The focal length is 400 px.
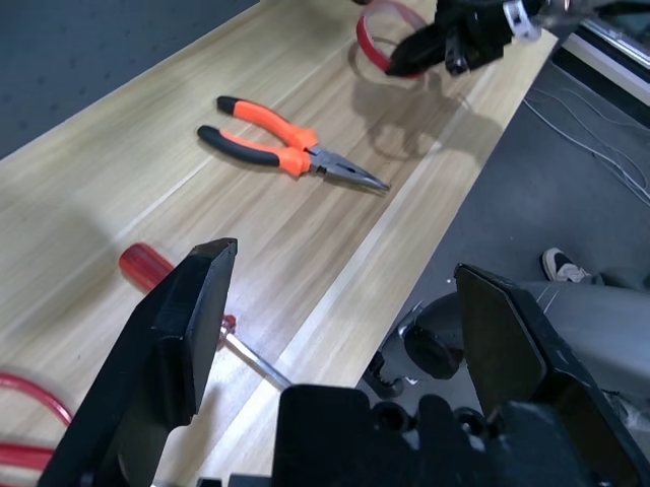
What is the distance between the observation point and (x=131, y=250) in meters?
0.27

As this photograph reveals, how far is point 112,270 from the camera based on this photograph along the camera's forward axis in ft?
0.90

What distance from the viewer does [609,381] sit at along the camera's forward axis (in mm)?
380

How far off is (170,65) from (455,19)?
0.813 ft

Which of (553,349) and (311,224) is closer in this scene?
(553,349)

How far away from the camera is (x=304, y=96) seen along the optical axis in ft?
1.25

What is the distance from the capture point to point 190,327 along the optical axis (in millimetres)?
84

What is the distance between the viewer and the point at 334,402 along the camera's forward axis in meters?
0.06

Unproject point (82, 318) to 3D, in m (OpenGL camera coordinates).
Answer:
(-0.152, -0.044, -0.256)

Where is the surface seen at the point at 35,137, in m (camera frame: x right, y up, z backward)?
(-0.196, 0.078, -0.273)

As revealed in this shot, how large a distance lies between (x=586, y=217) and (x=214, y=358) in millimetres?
1354

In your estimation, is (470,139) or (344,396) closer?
(344,396)

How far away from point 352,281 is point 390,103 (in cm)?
20.3

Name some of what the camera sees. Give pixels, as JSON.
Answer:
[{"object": "red tape ring", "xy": [385, 39]}]

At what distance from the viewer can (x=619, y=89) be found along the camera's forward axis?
151.9cm

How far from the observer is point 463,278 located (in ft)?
0.39

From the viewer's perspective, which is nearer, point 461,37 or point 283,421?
point 283,421

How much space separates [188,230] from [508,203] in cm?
113.7
